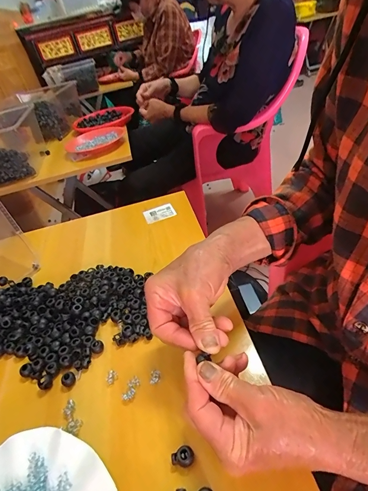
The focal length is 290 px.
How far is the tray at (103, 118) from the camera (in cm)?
118.7
